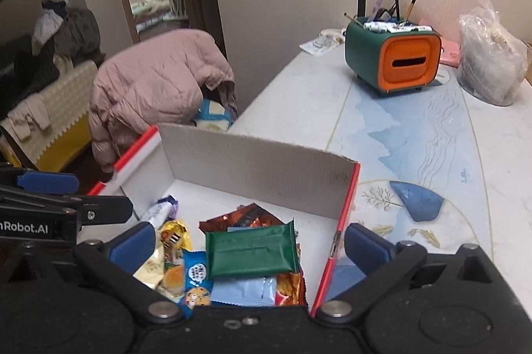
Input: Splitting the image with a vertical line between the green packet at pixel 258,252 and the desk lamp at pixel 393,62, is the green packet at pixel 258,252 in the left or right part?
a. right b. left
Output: b.
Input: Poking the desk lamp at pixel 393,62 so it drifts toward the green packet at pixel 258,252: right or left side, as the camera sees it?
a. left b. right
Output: b.
